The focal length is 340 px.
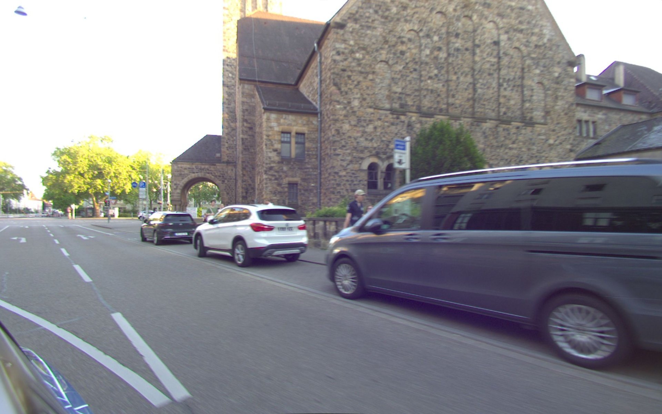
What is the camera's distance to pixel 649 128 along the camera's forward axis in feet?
74.7

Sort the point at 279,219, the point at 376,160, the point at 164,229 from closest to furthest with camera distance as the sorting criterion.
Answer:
1. the point at 279,219
2. the point at 164,229
3. the point at 376,160

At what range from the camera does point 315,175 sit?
19551 millimetres

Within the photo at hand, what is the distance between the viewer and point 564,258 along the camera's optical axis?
10.6 ft

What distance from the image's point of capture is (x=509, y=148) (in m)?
20.4

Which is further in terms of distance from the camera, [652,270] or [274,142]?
[274,142]

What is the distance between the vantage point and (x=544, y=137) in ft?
69.6

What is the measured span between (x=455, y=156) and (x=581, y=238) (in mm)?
13537

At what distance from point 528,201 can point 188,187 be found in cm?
4486

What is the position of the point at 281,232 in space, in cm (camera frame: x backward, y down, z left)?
(-866, 64, 111)

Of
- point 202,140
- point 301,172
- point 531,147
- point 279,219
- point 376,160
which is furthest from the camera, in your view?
point 202,140

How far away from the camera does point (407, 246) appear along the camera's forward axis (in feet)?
15.3

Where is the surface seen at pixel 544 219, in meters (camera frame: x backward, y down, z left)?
(-3.42, 0.14, -2.17)

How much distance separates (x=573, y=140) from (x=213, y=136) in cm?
3698

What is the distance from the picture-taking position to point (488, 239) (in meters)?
3.76

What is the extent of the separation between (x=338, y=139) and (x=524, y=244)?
14561mm

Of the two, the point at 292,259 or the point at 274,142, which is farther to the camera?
the point at 274,142

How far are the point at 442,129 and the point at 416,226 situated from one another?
13769mm

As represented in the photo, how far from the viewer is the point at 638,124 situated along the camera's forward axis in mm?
24550

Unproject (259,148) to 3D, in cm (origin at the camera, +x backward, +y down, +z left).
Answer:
(-2185, -351, 422)

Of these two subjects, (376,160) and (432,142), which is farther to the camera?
(376,160)

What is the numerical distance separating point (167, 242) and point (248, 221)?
26.3 feet

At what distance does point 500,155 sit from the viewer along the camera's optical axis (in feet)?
66.5
